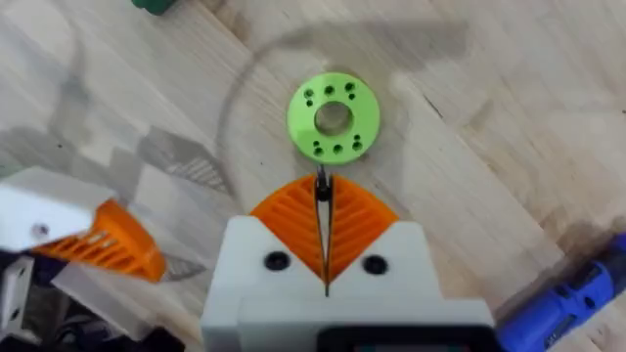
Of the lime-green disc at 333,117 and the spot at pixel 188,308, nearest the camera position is the lime-green disc at 333,117.
